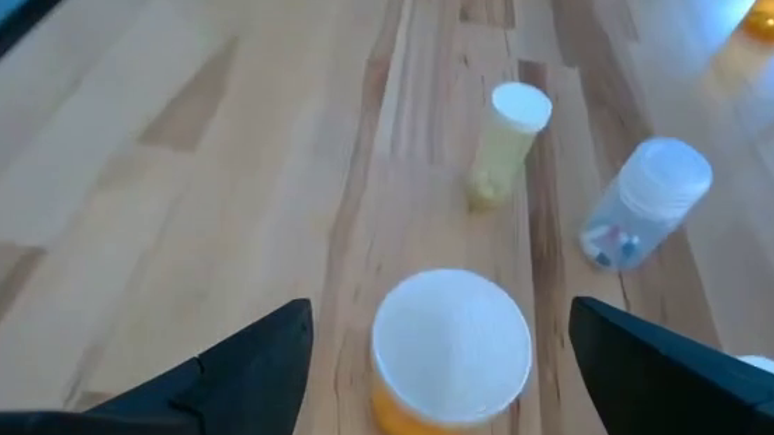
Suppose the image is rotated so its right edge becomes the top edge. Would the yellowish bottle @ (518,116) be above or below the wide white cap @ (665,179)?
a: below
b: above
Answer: a
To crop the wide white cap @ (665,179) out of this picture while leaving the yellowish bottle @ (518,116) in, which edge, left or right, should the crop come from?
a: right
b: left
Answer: a
